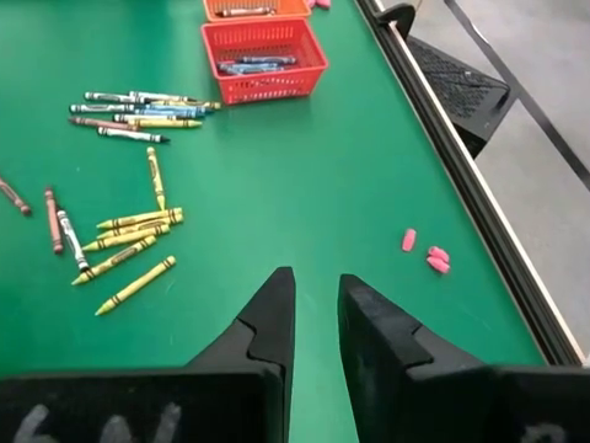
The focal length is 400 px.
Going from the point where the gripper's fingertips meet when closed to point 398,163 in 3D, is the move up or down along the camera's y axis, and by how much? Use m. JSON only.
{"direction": "up", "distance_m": 0.094}

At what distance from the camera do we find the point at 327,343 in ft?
1.308

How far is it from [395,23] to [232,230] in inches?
18.82

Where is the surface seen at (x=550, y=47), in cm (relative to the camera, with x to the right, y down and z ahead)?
(149.0, -101.7, 233.5)

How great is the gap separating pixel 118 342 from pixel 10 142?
0.294 meters

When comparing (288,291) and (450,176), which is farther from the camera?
(450,176)

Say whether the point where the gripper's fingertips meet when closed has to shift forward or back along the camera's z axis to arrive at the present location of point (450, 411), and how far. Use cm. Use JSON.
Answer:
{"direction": "back", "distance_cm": 6.0}

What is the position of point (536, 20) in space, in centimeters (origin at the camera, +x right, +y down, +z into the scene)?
(150.0, -125.0, 247.6)

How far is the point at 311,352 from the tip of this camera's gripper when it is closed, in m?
0.304

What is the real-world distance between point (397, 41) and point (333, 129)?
23.0 centimetres

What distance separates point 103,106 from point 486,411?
56.8cm

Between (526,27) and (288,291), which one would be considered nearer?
(288,291)

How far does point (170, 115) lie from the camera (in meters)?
0.517

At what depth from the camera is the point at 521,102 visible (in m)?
2.025

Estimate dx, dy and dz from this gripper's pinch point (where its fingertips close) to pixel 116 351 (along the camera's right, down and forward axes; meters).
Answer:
(-0.175, 0.105, 0.259)

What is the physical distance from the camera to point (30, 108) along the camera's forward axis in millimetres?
500

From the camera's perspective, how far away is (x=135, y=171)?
0.472 metres

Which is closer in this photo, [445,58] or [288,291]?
[288,291]

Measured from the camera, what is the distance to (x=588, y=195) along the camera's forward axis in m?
1.760

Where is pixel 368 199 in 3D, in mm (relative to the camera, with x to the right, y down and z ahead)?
(90, -27, 495)

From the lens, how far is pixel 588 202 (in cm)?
173.4

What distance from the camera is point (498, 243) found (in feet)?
1.537

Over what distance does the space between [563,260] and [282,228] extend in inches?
60.51

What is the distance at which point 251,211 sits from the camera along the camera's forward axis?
18.33 inches

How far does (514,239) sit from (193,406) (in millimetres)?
507

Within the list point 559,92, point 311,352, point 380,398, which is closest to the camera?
point 380,398

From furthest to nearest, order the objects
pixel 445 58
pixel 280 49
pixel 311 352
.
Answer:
pixel 445 58, pixel 280 49, pixel 311 352
